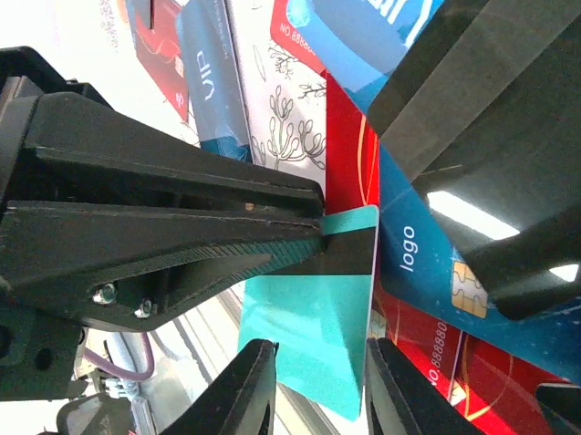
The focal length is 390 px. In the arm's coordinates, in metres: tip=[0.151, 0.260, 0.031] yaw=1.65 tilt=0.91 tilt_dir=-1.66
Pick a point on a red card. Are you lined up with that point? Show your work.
Red card: pixel (285, 34)
Spot straight below the gripper: (368, 337)
Error right in the picture ≈ -0.049 m
Error up in the picture ≈ 0.080 m
Picture right, in the arm's axes = (cos(yaw), sin(yaw)) = (cos(1.65), sin(1.65)) = (-0.079, 0.997)
Picture up, in the arm's axes = (-sin(yaw), cos(yaw)) = (-0.997, -0.079)
Move = error right * picture right + error up * picture up = -0.049 * (-0.079, 0.997) + 0.080 * (-0.997, -0.079) = (-0.076, -0.055) m
New position = tip + move = (0.151, 0.260) + (-0.076, -0.055) = (0.075, 0.205) m
Distance to move = sqrt((-0.076)^2 + (-0.055)^2) = 0.094 m
Lined up (within 0.02 m)? 0.094 >= 0.02, so no
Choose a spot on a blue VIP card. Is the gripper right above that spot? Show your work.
Blue VIP card: pixel (203, 33)
Spot straight below the gripper: (368, 337)
Error right in the picture ≈ -0.108 m
Error up in the picture ≈ 0.088 m
Picture right, in the arm's axes = (cos(yaw), sin(yaw)) = (cos(1.65), sin(1.65)) = (-0.079, 0.997)
Picture up, in the arm's axes = (-sin(yaw), cos(yaw)) = (-0.997, -0.079)
Move = error right * picture right + error up * picture up = -0.108 * (-0.079, 0.997) + 0.088 * (-0.997, -0.079) = (-0.079, -0.115) m
New position = tip + move = (0.151, 0.260) + (-0.079, -0.115) = (0.072, 0.145) m
Distance to move = sqrt((-0.079)^2 + (-0.115)^2) = 0.140 m
Lined up (within 0.02 m)? 0.140 >= 0.02, so no
